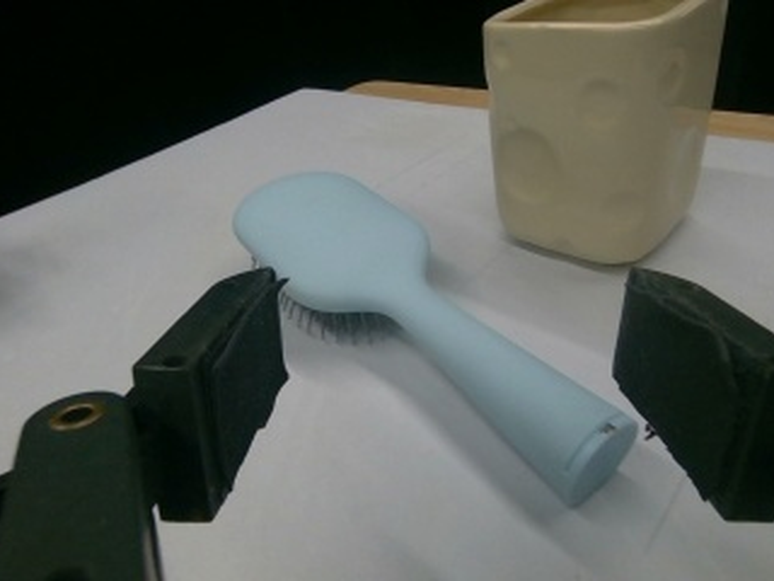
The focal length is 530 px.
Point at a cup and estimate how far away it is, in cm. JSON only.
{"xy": [598, 119], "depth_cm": 20.1}
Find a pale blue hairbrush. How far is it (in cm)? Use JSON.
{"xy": [405, 315], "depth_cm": 20.2}
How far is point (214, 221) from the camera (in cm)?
36.0
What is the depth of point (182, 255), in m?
0.326
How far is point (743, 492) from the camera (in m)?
0.073
